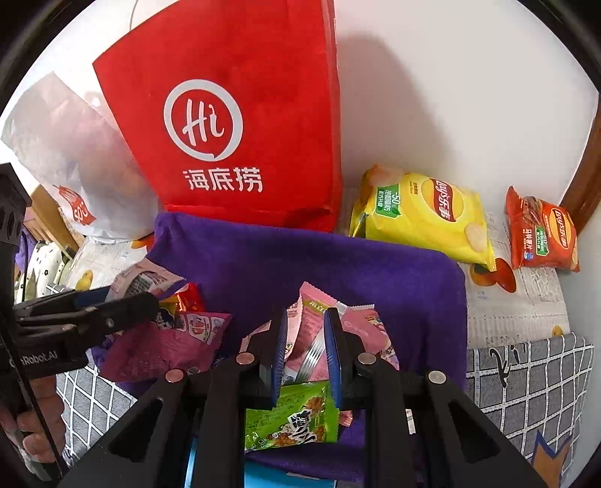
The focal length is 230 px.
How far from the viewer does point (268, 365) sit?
75 mm

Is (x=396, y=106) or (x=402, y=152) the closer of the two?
(x=396, y=106)

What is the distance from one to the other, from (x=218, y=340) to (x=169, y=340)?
0.050 meters

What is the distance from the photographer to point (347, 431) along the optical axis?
0.464 feet

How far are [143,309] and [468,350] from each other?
0.880ft

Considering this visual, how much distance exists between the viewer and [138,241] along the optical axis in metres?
0.299

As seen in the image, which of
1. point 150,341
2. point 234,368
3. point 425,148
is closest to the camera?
point 234,368

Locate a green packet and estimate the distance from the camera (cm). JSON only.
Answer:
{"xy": [293, 417], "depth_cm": 11.8}

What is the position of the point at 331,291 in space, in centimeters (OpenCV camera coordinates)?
(2.5, 3.5, 22.1)

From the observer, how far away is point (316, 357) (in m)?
0.143

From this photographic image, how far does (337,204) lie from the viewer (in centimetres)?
24.2

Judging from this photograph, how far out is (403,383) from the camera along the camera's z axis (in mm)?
65

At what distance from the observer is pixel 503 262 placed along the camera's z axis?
228 millimetres

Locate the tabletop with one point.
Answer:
[526, 375]

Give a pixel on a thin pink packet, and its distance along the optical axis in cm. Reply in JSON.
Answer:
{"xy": [312, 327], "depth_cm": 15.6}

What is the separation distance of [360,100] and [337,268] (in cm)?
20.1

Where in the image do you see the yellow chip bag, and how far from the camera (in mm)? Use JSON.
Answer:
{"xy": [425, 214], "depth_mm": 225}

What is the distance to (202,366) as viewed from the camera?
6.36 inches

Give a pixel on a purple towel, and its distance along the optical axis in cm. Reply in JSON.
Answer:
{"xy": [338, 263], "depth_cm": 22.8}

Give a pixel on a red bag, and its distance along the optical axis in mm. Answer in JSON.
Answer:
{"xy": [240, 124], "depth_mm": 158}

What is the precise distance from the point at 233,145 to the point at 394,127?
20.0 centimetres

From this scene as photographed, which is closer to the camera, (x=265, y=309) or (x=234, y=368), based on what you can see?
(x=234, y=368)

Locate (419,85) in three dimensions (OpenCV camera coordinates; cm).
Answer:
(13.4, -20.0, 19.3)
